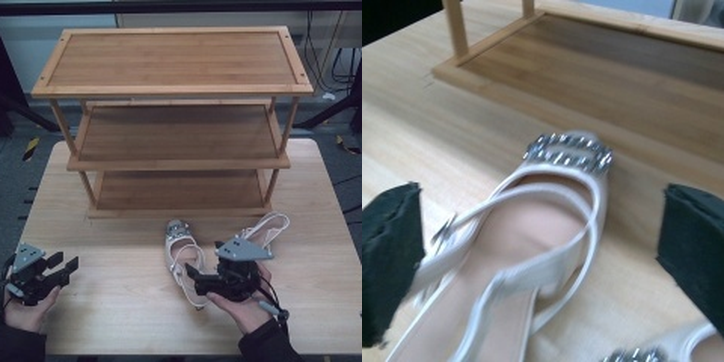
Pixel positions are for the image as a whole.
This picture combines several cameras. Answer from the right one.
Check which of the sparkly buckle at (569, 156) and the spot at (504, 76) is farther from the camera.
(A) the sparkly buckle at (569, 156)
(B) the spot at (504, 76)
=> B
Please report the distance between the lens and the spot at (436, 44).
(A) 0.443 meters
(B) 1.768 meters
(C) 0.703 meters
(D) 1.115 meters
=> A
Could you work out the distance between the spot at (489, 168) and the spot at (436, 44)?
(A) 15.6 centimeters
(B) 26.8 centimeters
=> B
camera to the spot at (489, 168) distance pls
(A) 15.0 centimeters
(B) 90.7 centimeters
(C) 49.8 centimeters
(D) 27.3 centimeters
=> D
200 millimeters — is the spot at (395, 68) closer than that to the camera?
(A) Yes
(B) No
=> B
